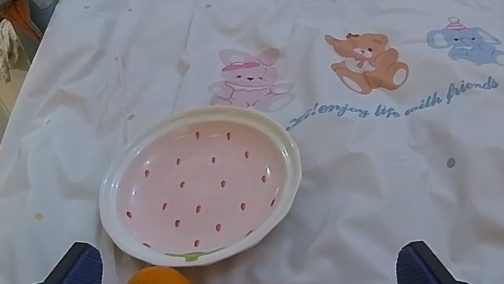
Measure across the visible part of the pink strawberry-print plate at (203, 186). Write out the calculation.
Actual size ~ 19.8 cm
Edges: (105, 229), (295, 143)
Apparent size = sqrt((295 - 105)**2 + (229 - 143)**2) = 209 px
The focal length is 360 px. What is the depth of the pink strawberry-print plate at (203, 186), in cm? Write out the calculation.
Distance = focal length * actual size / apparent size = 360 * 19.8 / 209 = 34.1 cm
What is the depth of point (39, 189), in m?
0.357
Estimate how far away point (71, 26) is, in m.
0.557
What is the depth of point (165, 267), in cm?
26.0
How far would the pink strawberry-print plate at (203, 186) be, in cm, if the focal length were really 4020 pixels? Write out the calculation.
Distance = focal length * actual size / apparent size = 4020 * 19.8 / 209 = 380.8 cm
